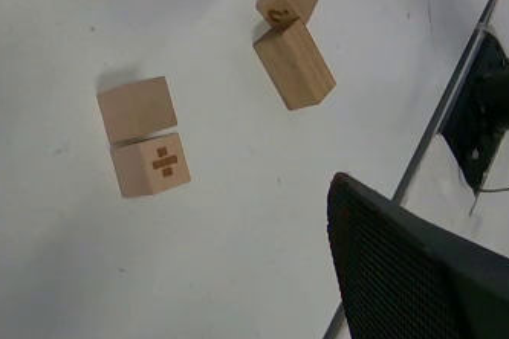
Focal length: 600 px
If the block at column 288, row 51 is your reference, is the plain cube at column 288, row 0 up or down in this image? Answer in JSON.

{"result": "up"}

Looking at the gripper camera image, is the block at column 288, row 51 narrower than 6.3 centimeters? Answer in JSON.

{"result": true}

